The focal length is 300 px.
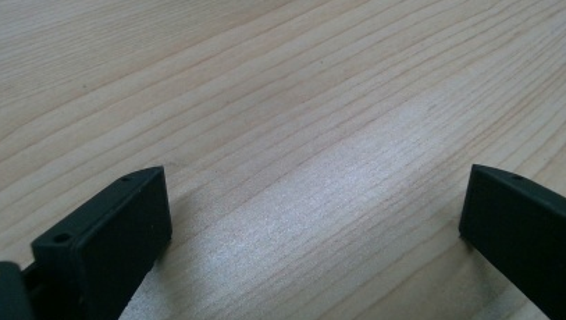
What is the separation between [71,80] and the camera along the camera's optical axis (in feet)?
0.479

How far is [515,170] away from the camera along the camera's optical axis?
0.416 ft

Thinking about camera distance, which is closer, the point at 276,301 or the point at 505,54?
the point at 276,301

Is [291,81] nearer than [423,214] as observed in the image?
No

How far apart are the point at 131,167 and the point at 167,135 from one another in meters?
0.020

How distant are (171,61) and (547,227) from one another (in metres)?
0.156

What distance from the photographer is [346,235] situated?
113mm

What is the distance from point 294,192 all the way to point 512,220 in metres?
0.070

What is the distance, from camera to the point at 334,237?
0.113 metres

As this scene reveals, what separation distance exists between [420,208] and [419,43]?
0.296 ft

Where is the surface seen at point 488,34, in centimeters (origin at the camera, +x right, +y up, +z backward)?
(11.0, 6.7, -16.0)

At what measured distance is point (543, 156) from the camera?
0.129m

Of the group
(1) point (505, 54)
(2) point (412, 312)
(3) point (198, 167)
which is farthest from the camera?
(1) point (505, 54)

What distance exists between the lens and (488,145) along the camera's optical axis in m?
0.131

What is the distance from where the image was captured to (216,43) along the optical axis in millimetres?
157

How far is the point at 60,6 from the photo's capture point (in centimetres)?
17.0

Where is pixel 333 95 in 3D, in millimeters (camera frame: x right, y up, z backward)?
(24, 30, -142)

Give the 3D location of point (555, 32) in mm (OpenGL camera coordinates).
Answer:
(145, 68, -160)

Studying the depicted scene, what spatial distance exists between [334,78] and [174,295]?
0.115 meters

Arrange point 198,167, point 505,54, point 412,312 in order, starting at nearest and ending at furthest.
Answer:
point 412,312
point 198,167
point 505,54

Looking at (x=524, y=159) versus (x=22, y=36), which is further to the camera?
(x=22, y=36)

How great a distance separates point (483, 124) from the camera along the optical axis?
5.33 inches
